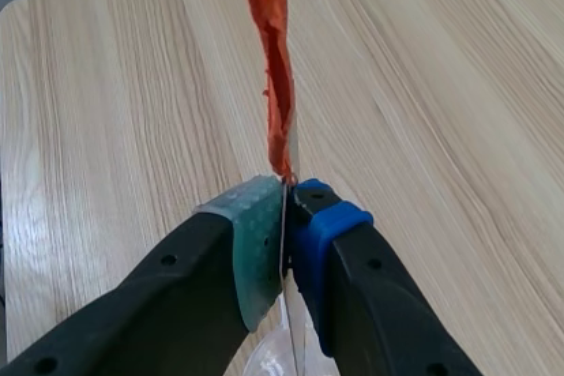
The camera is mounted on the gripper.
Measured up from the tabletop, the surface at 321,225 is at 292 millimeters.
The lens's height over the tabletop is 382 millimeters.
